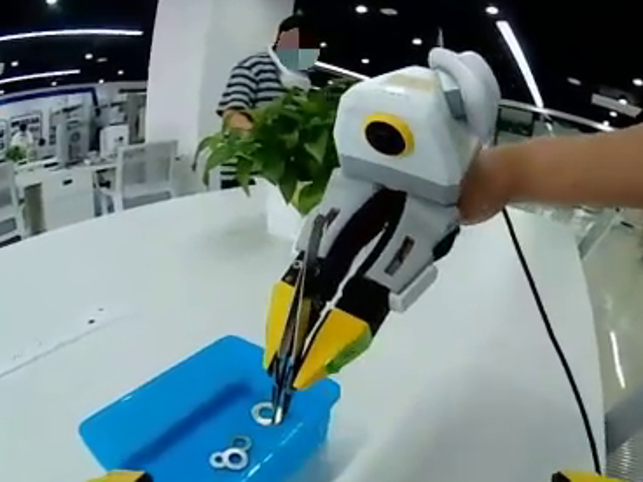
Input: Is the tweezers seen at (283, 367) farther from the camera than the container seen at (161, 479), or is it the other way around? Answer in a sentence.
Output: Looking at the tweezers seen at (283, 367) and the container seen at (161, 479), the one further back is the container.
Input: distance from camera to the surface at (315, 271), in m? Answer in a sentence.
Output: From the lens, the surface at (315, 271) is about 0.207 m away.
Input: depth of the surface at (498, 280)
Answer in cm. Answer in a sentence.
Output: The surface at (498, 280) lies at roughly 65.6 cm from the camera.
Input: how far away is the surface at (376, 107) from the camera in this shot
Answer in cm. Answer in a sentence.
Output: Looking through the camera, the surface at (376, 107) is about 17.4 cm away.
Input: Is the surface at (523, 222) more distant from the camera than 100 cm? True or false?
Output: true
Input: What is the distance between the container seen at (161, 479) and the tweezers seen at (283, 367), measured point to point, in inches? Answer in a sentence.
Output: distance from the container seen at (161, 479) to the tweezers seen at (283, 367) is roughly 5.8 in
